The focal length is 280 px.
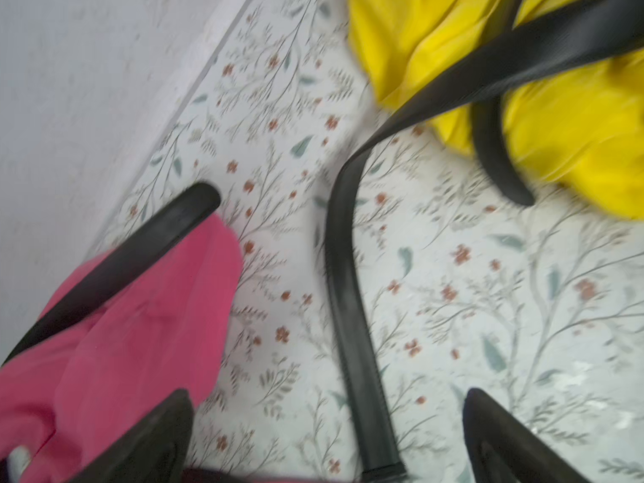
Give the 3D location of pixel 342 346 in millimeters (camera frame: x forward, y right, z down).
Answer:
(274, 20, 95)

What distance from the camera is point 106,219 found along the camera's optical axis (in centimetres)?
45.3

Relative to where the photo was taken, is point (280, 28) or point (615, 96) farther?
point (280, 28)

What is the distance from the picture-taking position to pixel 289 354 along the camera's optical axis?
297mm

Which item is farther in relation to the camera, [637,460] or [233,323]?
[233,323]

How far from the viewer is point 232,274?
298 mm

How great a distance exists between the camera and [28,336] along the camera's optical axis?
0.341 meters

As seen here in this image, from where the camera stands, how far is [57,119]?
1.176ft

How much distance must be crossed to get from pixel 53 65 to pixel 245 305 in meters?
0.337

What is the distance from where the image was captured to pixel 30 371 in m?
0.323

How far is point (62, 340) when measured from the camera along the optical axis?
0.326 m

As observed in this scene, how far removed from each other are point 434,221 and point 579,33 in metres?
0.151

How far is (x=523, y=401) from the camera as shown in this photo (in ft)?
0.723

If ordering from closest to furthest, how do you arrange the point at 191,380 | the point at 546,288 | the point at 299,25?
1. the point at 546,288
2. the point at 191,380
3. the point at 299,25

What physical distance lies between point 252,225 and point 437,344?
23.4 centimetres

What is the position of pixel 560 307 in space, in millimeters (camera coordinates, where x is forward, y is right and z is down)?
(222, 194, 51)

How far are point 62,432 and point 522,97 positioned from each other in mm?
526

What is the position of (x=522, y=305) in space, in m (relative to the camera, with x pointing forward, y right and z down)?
(0.231, 0.169, 0.050)

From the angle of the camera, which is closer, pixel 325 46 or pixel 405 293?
pixel 405 293

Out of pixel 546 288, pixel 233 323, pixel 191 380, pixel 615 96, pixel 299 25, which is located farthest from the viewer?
pixel 299 25

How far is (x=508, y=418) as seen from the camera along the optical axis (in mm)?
73

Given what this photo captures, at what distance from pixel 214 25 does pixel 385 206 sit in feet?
1.237

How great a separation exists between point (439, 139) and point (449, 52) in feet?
0.245
